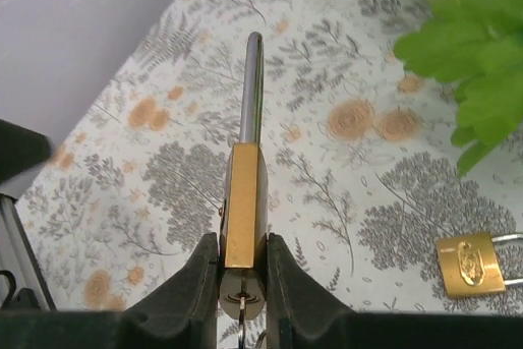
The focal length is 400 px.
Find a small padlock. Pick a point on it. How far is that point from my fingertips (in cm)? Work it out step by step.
Where the fingertips would meet: at (244, 244), depth ≈ 14.9 cm
Small padlock: at (468, 262), depth ≈ 23.5 cm
Ahead = object depth - fingertip depth = 23.5 - 14.9 = 8.6 cm
Right of the fingertips ≈ 13.1 cm
Down from the fingertips ≈ 2.2 cm
Straight-line distance = sqrt(ahead^2 + right^2 + down^2) = sqrt(8.6^2 + 13.1^2 + 2.2^2) = 15.8 cm
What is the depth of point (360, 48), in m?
0.359
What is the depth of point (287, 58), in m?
0.403
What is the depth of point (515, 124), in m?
0.167
